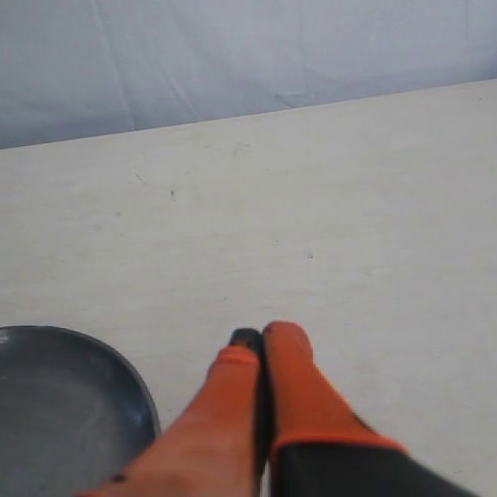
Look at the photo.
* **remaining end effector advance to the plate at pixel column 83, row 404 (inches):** 6.8
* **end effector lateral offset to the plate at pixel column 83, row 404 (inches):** left: 4.4
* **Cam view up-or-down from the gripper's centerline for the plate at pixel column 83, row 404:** down
